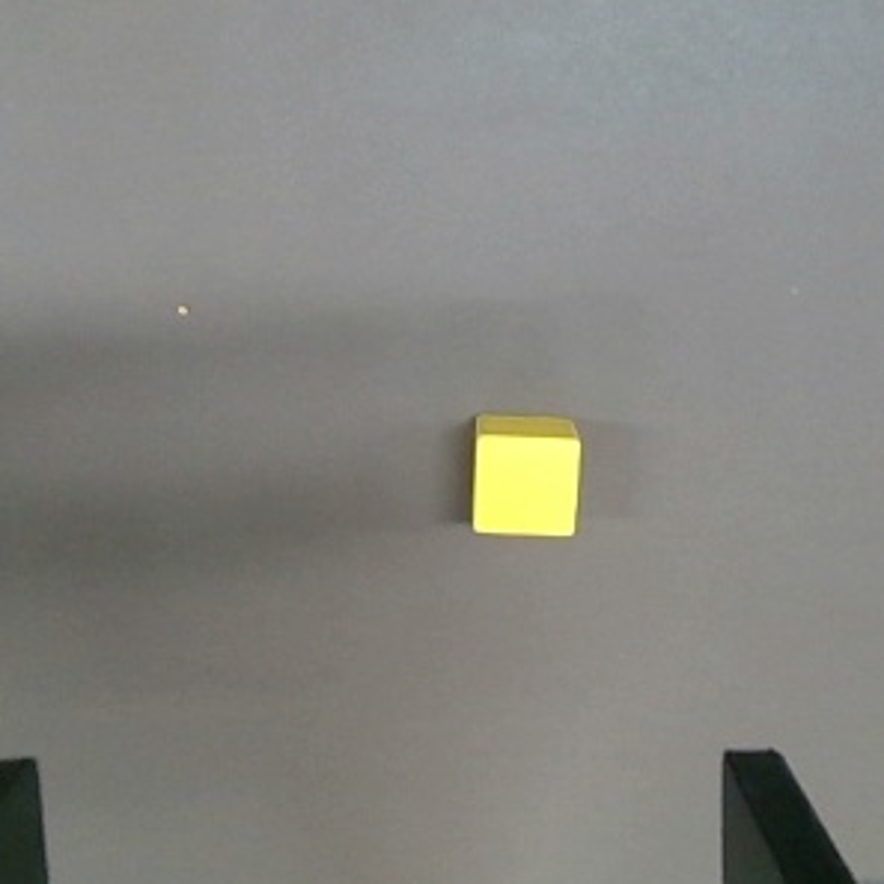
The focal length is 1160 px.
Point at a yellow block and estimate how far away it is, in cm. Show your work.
Location: (528, 462)
Edge pixels: (526, 418), (526, 534)
Size in pixels = 534 - 418 = 116 px
True size ≈ 5.6 cm
Distance from the camera = focal length · true size / size in pixels = 1160 · 5.6 / 116 = 56.0 cm
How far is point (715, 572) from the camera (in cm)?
60.5
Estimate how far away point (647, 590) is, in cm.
60.7
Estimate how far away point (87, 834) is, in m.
0.638
